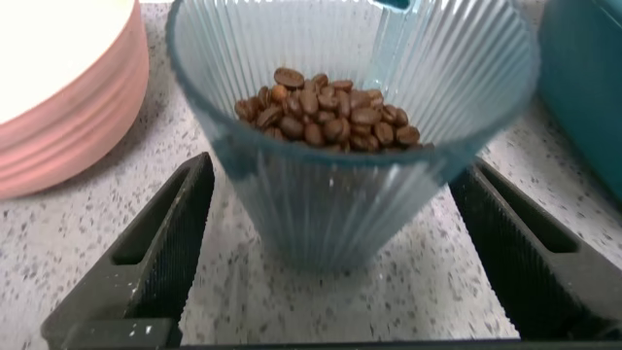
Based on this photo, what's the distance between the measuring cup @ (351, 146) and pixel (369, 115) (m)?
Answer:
0.014 m.
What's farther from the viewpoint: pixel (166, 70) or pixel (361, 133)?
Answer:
Pixel (166, 70).
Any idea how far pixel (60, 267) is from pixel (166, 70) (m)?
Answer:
0.138 m.
